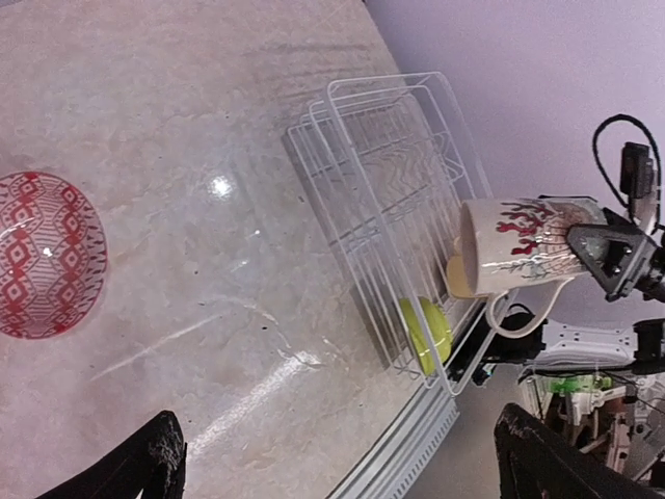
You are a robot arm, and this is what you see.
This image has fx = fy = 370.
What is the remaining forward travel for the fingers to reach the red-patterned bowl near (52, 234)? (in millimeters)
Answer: Approximately 156 millimeters.
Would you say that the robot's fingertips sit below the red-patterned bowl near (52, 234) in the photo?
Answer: Yes.
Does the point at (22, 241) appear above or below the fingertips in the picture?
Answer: In the picture, the point at (22, 241) is above the fingertips.
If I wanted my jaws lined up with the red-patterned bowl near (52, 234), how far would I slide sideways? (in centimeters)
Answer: Should be 22.7 centimeters to the left.
